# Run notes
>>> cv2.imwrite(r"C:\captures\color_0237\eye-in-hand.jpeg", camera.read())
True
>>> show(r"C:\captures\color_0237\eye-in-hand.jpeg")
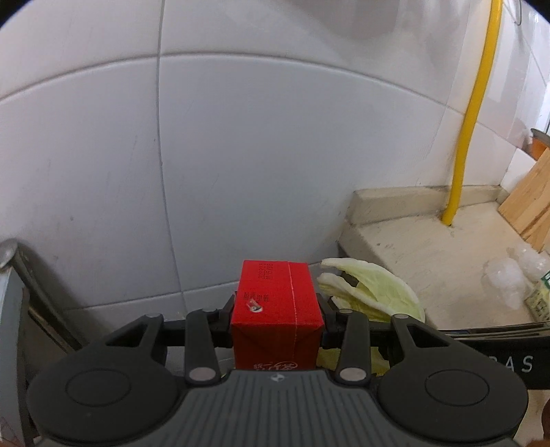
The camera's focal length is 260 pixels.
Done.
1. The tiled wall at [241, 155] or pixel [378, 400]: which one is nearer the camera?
Weighing the tiled wall at [241, 155] against pixel [378, 400] for camera distance, the nearer is pixel [378, 400].
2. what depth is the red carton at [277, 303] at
The red carton at [277, 303] appears at a camera distance of 10.8 centimeters.
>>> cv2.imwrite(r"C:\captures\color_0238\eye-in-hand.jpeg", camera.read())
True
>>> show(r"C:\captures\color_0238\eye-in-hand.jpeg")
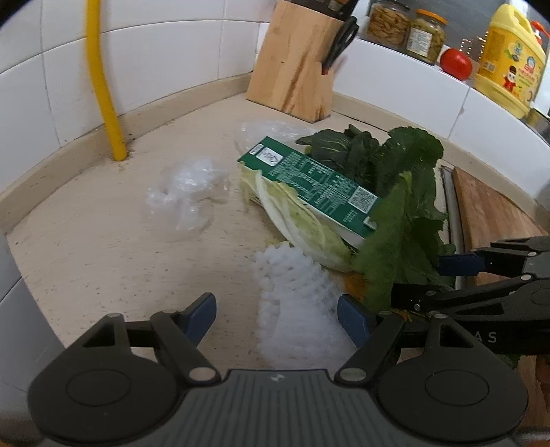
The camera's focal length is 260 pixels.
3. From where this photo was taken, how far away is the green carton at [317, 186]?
The camera's distance to the green carton at [317, 186] comes out to 19.0 centimeters.
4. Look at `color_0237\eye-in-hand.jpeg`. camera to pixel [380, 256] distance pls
Seen from the camera, pixel [380, 256] lies at a depth of 26.9 centimeters.
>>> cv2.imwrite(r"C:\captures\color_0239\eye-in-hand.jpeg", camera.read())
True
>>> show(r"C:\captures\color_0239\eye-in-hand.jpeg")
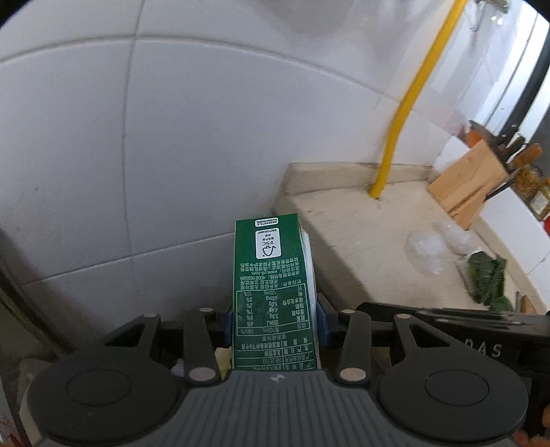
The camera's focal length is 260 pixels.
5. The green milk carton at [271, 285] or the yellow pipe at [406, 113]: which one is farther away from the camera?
Given the green milk carton at [271, 285] and the yellow pipe at [406, 113], the farther one from the lens is the yellow pipe.
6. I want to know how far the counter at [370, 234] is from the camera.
The image puts the counter at [370, 234] at a depth of 35.0 centimeters.
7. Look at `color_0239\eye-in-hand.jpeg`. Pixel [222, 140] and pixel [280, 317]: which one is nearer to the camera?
Looking at pixel [222, 140] and pixel [280, 317], the camera sits closer to pixel [280, 317].
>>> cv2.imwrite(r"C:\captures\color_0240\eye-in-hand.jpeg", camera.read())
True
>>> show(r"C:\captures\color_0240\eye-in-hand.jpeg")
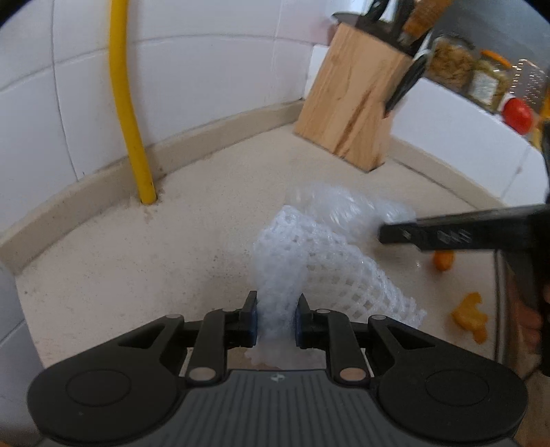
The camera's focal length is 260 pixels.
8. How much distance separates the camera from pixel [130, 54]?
The camera depth at pixel [130, 54] is 17.5 centimeters.
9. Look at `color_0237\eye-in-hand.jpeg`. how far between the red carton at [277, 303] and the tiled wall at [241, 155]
The segment joining the red carton at [277, 303] and the tiled wall at [241, 155] has a length of 14.2 centimeters.
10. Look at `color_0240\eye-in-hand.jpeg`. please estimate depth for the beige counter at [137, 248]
The beige counter at [137, 248] appears at a camera distance of 21.1 centimeters.
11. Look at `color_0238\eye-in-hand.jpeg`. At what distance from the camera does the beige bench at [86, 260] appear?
The camera depth at the beige bench at [86, 260] is 17.6 centimeters.
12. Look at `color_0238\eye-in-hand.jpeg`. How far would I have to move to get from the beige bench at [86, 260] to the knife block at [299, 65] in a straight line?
The distance from the beige bench at [86, 260] to the knife block at [299, 65] is 40.9 centimeters.
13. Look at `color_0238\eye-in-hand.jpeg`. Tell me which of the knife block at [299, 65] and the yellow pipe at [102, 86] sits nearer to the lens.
The nearer to the camera, of the knife block at [299, 65] and the yellow pipe at [102, 86], is the yellow pipe.
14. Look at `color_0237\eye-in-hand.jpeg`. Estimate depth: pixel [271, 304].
Along the camera's viewing axis, pixel [271, 304] is 10.7 centimeters out.
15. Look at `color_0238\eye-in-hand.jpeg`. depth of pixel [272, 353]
The range from the camera to pixel [272, 353] is 14.5 centimeters.
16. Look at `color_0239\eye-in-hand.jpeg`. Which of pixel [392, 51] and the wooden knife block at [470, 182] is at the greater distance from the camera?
Checking pixel [392, 51] against the wooden knife block at [470, 182], the farther from the camera turns out to be the wooden knife block at [470, 182].
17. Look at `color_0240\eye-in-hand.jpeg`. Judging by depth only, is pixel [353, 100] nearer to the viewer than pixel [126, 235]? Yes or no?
No
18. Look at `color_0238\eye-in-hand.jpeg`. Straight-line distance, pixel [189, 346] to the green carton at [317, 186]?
The Euclidean distance from pixel [189, 346] to the green carton at [317, 186] measures 15.0 centimeters.
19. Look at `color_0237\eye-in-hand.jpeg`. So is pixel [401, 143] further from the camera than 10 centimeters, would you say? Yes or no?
Yes
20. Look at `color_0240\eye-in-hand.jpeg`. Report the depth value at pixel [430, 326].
From where the picture was taken, pixel [430, 326] is about 19.2 centimeters away.
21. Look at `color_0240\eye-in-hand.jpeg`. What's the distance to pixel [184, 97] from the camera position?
In camera coordinates, pixel [184, 97] has a depth of 26.7 centimeters.
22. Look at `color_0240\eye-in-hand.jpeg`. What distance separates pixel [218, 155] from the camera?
Relative to the camera, pixel [218, 155] sits at a depth of 34.1 centimeters.
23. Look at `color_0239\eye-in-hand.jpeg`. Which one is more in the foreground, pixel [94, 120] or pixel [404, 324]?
Out of pixel [94, 120] and pixel [404, 324], closest to the camera is pixel [404, 324].
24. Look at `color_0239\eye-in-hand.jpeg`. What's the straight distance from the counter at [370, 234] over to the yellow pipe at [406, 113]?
The direct distance between the counter at [370, 234] and the yellow pipe at [406, 113] works out to 21.2 centimeters.
